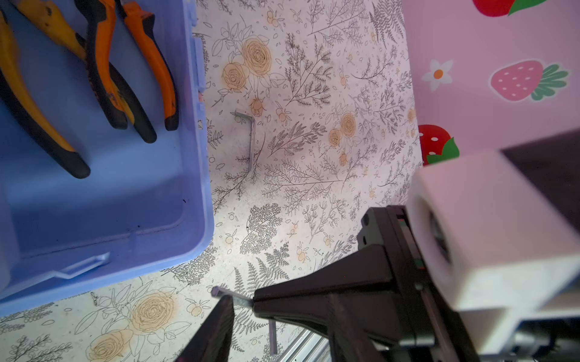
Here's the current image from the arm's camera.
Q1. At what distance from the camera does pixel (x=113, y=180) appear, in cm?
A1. About 18.0 cm.

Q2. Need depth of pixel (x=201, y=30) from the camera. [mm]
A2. About 210 mm.

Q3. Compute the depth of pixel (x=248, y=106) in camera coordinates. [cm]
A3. About 24.6 cm.

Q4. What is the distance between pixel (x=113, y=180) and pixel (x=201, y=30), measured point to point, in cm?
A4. About 16.4 cm.

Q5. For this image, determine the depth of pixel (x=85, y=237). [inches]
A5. About 6.8 in.

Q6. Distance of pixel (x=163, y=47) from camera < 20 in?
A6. Yes.

